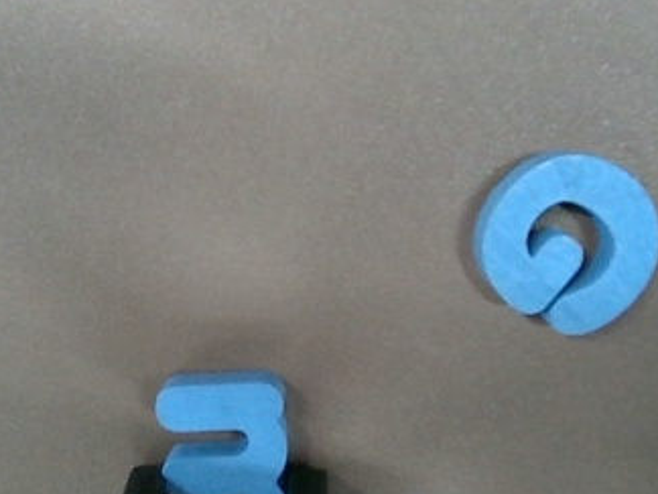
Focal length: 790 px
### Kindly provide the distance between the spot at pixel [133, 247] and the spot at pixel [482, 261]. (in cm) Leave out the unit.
6.5

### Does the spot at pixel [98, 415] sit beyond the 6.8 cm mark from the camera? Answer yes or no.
yes

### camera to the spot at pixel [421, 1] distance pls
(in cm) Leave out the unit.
14.2

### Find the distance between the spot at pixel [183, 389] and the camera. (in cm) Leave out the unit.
14.5

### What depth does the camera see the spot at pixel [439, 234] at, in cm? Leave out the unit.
14.9

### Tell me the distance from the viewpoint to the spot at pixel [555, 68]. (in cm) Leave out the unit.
14.4

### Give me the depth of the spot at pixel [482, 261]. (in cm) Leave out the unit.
14.3

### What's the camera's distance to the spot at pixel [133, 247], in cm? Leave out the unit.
14.7

